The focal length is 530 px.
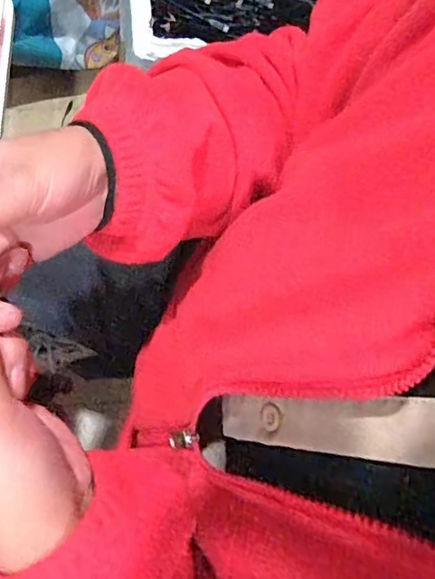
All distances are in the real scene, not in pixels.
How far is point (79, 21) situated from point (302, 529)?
0.920 m

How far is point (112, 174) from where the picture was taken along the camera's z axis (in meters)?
0.281

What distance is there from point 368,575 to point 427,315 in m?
0.095

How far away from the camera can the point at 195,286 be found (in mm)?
382

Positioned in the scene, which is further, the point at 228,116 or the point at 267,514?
the point at 228,116

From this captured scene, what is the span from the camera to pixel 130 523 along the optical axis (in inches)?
9.73

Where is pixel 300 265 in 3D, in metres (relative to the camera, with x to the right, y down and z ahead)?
(0.038, -0.014, 0.270)

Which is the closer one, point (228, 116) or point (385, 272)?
point (385, 272)

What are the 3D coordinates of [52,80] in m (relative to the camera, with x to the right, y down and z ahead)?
(-0.326, -0.415, 0.971)

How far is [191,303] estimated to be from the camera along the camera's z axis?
1.231ft

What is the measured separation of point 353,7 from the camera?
32.6 cm

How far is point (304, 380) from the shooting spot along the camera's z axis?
23.8 centimetres

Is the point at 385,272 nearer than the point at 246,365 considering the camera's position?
Yes

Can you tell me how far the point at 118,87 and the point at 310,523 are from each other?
0.756 feet

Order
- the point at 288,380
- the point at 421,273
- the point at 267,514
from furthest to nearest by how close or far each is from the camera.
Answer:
the point at 267,514
the point at 288,380
the point at 421,273

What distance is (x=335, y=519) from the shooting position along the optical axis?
24.6 cm

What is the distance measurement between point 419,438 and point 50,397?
2.389 feet

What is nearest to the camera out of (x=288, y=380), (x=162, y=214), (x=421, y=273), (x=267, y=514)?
(x=421, y=273)

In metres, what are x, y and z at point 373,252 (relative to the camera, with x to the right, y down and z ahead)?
(0.063, -0.018, 0.238)

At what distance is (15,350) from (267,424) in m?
0.123

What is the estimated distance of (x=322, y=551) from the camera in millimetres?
243

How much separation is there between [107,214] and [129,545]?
0.154 m

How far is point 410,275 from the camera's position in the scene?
21.6 centimetres
